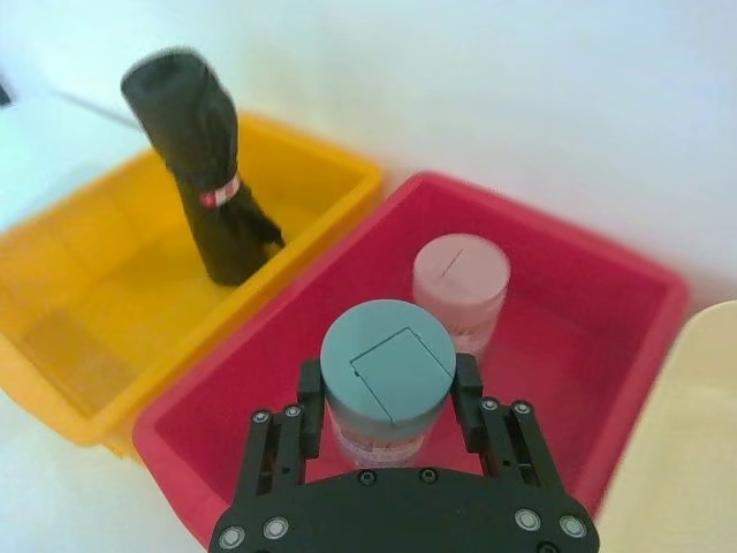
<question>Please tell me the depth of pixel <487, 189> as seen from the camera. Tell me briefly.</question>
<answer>Roughly 308 mm from the viewpoint.</answer>
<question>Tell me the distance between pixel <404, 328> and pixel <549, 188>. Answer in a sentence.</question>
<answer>It's about 172 mm.</answer>
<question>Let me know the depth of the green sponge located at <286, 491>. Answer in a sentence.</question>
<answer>I can't see the green sponge here.</answer>
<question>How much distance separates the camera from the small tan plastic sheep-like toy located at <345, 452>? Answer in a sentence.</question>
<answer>I can't see the small tan plastic sheep-like toy here.</answer>
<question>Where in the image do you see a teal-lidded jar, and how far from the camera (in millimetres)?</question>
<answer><388, 369>, 156 mm</answer>
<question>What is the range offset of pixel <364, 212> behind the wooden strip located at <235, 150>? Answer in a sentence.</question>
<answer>I don't see the wooden strip anywhere in the frame.</answer>
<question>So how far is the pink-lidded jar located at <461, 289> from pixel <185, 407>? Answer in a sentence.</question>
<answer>It comes to 145 mm.</answer>
